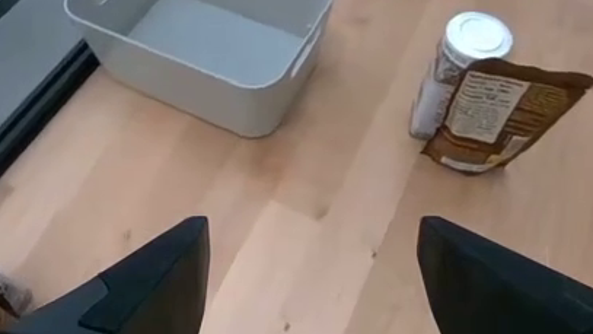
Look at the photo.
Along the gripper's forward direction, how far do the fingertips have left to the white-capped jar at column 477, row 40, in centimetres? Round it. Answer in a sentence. Projected onto the approach axis, the distance from the fingertips to the white-capped jar at column 477, row 40 comes to 23 cm.
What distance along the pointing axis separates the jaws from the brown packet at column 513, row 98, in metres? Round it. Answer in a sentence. The forward offset of the brown packet at column 513, row 98 from the gripper's fingertips along the gripper's axis is 0.21 m.
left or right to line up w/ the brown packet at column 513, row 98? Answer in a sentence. Aligning the TCP with the brown packet at column 513, row 98 requires a shift to the right.
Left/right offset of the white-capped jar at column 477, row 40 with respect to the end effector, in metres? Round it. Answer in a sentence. The lateral offset of the white-capped jar at column 477, row 40 from the gripper fingertips is 0.13 m to the right.
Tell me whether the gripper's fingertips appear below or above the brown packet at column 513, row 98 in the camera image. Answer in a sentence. In the camera image, the gripper's fingertips are below the brown packet at column 513, row 98.
